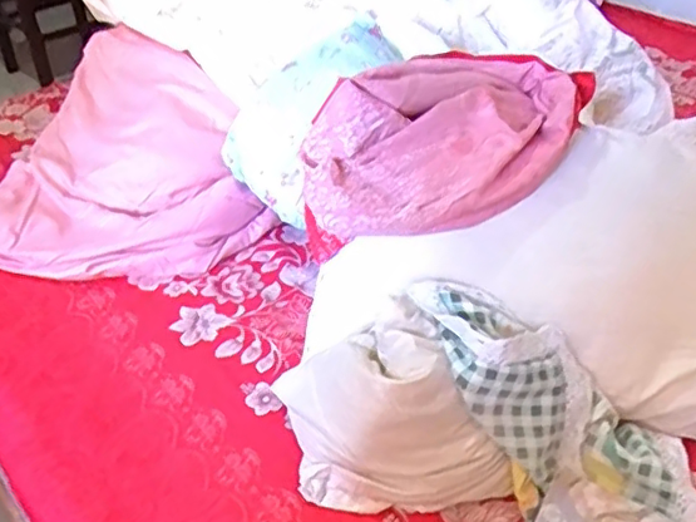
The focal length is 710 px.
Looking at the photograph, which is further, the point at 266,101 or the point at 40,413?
the point at 266,101

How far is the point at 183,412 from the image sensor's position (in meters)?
0.859

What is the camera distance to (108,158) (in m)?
1.092

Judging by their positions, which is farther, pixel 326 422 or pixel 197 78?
pixel 197 78

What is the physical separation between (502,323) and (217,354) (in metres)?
0.380

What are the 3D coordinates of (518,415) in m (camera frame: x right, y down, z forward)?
(0.182, 0.165, 0.754)

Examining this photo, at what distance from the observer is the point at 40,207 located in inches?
41.25

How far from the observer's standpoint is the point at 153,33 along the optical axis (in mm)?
1219

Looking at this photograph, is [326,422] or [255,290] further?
[255,290]

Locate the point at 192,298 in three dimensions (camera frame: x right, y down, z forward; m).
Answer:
(-0.224, 0.053, 1.015)

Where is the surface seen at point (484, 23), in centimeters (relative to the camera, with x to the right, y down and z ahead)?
(23.4, -40.7, 120.8)

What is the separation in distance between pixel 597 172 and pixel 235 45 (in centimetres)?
61.1

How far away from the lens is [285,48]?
1.159 m

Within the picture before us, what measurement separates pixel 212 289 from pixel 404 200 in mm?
360

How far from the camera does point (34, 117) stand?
1.366 meters

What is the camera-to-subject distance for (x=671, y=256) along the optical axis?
2.706 feet

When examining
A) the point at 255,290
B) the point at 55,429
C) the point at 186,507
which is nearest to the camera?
the point at 186,507

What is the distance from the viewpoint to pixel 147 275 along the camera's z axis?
102.7cm

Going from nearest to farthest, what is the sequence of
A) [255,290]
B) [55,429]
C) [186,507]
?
[186,507] → [55,429] → [255,290]

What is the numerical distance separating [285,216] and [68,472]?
1.459 ft

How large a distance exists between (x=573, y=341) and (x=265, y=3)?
74.4 cm

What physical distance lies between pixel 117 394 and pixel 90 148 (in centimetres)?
42.3

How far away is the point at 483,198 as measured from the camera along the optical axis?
0.802m
